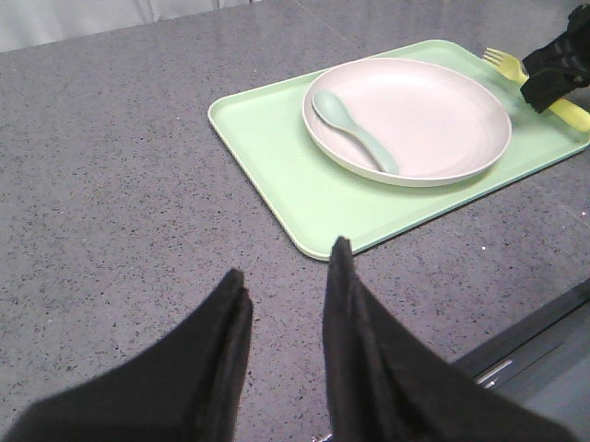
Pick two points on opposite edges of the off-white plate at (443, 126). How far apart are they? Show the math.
Actual span ≈ 22.2 cm
Edge pixels: (302, 105), (509, 140)
Span in pixels = √((509 - 302)² + (140 - 105)²) = 210 px
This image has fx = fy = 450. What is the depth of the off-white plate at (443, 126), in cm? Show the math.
Depth = focal length · actual span / span in pixels = 450 · 22.2 / 210 = 47.6 cm
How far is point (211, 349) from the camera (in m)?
0.08
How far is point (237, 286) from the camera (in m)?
0.11
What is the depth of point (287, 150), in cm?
49.0
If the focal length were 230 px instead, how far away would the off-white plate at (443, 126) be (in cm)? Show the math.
Depth = focal length · actual span / span in pixels = 230 · 22.2 / 210 = 24.3 cm
